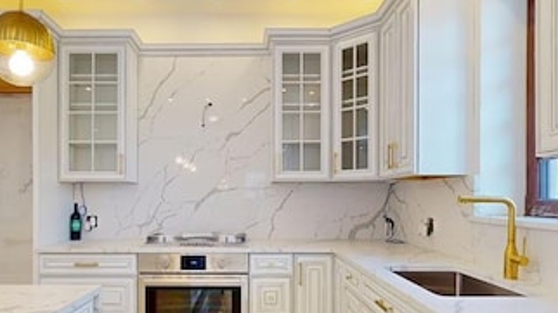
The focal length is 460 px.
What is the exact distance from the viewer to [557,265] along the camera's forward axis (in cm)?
178

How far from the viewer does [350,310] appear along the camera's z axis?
8.54 ft

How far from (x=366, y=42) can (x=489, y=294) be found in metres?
1.85

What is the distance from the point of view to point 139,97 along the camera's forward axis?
366 cm

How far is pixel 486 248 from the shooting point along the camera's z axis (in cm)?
230

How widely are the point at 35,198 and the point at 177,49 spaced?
1567mm

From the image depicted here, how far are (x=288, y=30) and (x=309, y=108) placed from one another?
582mm

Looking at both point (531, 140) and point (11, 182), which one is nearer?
point (531, 140)

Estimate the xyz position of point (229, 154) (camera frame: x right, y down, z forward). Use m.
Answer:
(-0.41, 0.00, 3.69)

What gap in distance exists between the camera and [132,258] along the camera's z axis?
298 centimetres

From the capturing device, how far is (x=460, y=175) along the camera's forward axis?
8.21 ft

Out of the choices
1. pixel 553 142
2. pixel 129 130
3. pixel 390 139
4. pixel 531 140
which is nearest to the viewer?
pixel 553 142

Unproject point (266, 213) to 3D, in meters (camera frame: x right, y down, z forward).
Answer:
(-0.12, 0.47, 3.67)

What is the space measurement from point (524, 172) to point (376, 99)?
105 centimetres

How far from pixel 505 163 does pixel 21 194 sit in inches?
139

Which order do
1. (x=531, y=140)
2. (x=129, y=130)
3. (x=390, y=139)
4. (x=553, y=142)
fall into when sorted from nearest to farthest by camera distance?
(x=553, y=142), (x=531, y=140), (x=390, y=139), (x=129, y=130)

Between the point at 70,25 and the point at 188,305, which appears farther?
the point at 70,25

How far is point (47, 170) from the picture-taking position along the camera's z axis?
310 cm

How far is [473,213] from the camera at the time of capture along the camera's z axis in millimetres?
2422

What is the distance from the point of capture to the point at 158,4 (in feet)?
12.0

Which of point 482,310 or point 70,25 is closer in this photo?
point 482,310

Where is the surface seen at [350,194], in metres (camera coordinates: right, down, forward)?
(0.57, 0.32, 3.70)

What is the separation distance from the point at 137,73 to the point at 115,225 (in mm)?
1235
